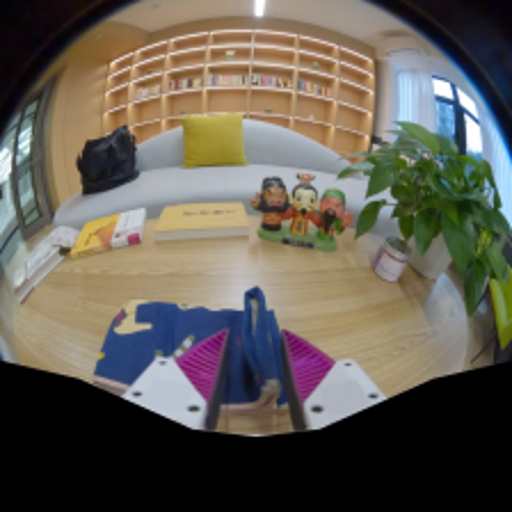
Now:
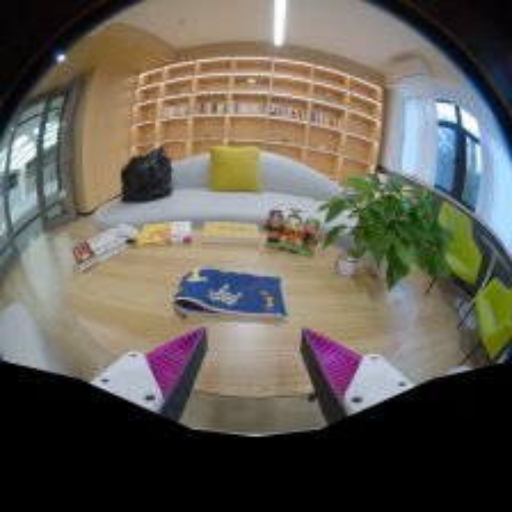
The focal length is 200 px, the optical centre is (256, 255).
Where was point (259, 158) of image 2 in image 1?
[241, 126]
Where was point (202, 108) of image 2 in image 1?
[177, 85]
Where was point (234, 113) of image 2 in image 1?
[211, 85]
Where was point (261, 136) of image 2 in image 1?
[243, 108]
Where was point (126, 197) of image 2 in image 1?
[86, 189]
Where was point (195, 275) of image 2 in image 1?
[130, 319]
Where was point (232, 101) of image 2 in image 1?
[209, 75]
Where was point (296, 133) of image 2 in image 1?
[281, 104]
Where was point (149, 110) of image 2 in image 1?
[121, 96]
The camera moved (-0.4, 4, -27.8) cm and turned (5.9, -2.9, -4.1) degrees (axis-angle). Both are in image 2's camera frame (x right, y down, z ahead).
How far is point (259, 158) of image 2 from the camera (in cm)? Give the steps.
In image 1: (241, 126)
Lens distortion: too large to triangulate
Estimated depth ~ 146.9 cm
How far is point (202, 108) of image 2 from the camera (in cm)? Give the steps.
In image 1: (177, 85)
Lens distortion: too large to triangulate
Estimated depth ~ 232.1 cm
